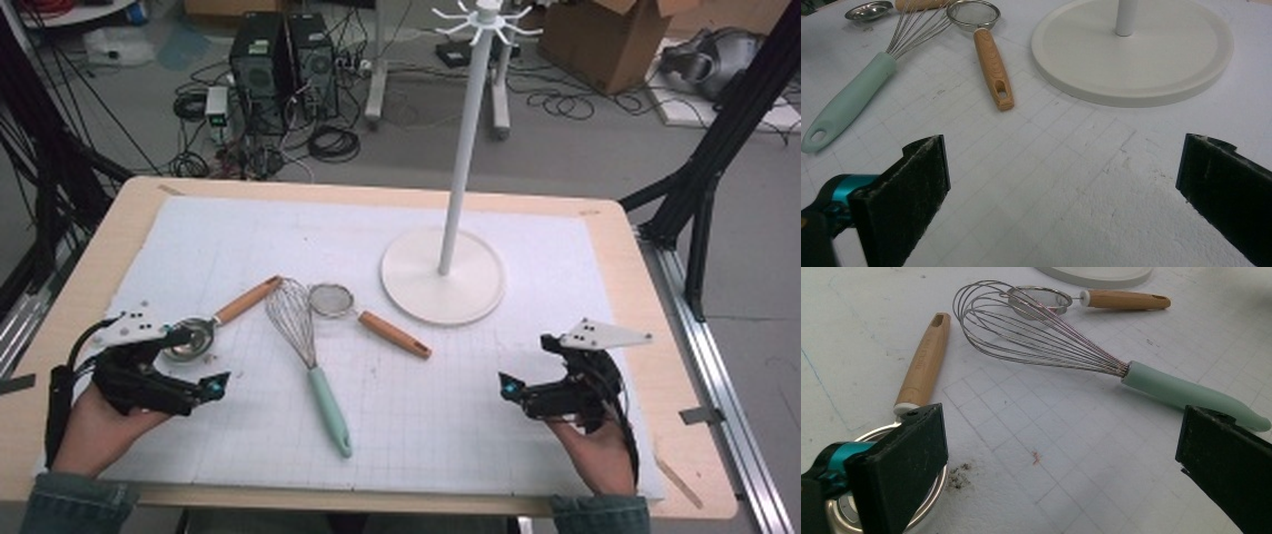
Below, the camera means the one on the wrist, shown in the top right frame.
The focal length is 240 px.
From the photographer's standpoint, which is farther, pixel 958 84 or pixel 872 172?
pixel 958 84

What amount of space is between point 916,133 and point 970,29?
16.2 cm

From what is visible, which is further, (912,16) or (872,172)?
(912,16)

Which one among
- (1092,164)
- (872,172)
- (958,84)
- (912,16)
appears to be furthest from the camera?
(912,16)

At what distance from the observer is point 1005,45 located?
302mm

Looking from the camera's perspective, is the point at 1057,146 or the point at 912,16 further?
the point at 912,16

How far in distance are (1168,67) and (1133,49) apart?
0.041m

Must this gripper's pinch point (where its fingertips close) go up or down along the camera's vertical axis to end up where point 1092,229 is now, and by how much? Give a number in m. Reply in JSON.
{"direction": "down", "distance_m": 0.055}

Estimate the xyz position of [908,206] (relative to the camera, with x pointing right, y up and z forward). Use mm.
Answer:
(-35, -20, 65)

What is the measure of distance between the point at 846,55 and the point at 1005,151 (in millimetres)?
306

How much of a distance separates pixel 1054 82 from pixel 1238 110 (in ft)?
0.515

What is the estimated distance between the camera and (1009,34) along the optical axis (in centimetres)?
31.8

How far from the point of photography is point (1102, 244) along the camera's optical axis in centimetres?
14.8

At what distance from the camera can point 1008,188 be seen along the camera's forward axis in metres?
0.179

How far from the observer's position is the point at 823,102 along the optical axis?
276mm

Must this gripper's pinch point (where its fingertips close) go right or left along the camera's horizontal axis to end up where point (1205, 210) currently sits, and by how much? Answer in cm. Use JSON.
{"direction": "right", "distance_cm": 4.5}

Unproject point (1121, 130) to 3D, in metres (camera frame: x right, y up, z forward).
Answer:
(0.070, 0.002, 0.199)

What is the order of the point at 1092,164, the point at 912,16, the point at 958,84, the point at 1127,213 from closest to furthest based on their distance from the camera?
the point at 1127,213 < the point at 1092,164 < the point at 958,84 < the point at 912,16

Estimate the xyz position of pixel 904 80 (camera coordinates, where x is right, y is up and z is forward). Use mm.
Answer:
(-155, 61, 282)

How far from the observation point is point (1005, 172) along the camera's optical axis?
18.8cm

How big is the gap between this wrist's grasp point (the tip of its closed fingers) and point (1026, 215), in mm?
74

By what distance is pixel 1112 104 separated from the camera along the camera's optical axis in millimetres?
214

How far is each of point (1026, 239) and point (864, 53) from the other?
0.344 metres

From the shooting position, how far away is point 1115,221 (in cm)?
15.5

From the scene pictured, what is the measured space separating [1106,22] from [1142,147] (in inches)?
6.76

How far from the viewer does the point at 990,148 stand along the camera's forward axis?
0.204m

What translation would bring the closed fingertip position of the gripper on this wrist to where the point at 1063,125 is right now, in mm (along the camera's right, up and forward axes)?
(15, 13, 98)
